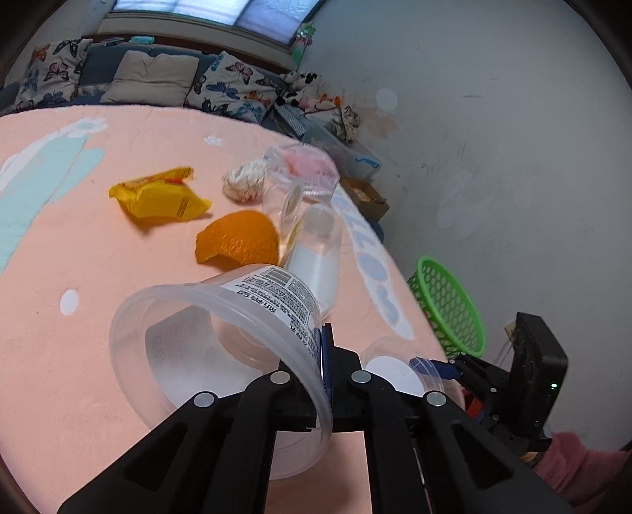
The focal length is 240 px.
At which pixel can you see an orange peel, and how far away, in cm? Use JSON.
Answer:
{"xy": [241, 241], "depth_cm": 19.7}

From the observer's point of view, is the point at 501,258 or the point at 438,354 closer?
the point at 438,354

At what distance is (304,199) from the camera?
37.1cm

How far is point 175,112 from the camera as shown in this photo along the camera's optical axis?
1.175 feet

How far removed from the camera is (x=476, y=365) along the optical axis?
0.209m

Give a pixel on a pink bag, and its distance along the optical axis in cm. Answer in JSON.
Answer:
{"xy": [304, 170], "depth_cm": 35.9}

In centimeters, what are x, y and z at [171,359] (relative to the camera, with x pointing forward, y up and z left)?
(10.8, -4.8, 7.7)

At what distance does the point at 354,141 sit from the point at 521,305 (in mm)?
1289

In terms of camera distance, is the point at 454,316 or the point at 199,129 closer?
the point at 199,129

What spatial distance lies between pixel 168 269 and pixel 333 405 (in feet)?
0.582

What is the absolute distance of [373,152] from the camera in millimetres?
1278

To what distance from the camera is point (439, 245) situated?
1.045 metres

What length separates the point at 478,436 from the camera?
1.73 inches

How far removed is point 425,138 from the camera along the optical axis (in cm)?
102.7

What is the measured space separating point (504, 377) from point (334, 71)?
2.037m

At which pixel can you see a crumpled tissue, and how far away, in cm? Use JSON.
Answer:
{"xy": [243, 184], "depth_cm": 26.3}

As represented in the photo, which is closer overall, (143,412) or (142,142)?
(143,412)

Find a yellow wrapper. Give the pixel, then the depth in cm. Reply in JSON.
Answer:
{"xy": [158, 198], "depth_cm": 17.8}

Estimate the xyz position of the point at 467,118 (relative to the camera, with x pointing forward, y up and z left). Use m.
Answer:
(0.830, 0.723, -0.732)

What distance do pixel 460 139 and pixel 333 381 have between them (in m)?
1.247

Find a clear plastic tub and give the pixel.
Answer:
(221, 336)

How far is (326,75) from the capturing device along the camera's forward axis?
1471 mm
